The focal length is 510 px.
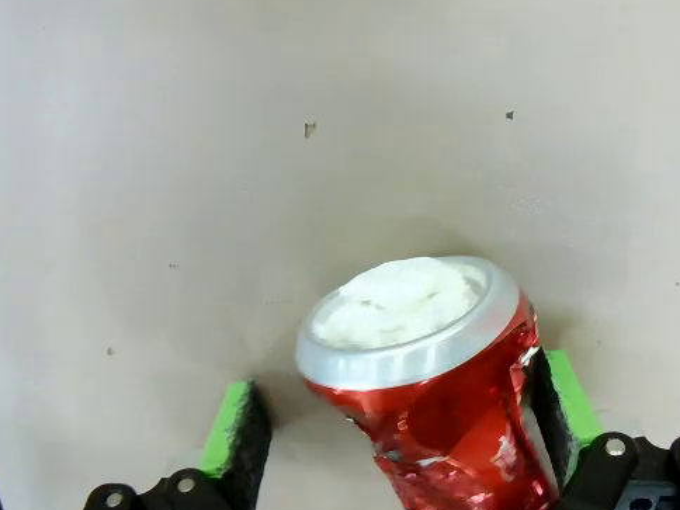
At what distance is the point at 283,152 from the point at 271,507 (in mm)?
120

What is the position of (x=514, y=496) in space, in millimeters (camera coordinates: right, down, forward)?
(39, 55, 102)

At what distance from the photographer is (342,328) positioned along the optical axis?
0.104 m

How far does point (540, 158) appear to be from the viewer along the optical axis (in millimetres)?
121

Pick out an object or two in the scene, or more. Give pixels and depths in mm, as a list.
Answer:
- crushed red can [448, 408]: 97 mm

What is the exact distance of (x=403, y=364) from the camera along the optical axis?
0.095m

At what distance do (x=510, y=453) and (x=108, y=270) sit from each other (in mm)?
120

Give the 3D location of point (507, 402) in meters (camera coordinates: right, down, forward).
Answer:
(0.036, 0.032, 0.102)

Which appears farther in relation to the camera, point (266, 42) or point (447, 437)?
point (266, 42)

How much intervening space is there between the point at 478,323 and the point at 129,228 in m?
0.099

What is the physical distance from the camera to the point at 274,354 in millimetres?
144

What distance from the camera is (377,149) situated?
12.5 cm

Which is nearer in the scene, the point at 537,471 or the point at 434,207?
the point at 537,471

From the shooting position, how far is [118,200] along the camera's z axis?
13.5 centimetres

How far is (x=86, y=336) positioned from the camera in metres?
0.150

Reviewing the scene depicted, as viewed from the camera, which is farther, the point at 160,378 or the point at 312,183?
the point at 160,378

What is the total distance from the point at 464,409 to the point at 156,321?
9.3cm

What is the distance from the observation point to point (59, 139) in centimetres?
13.2
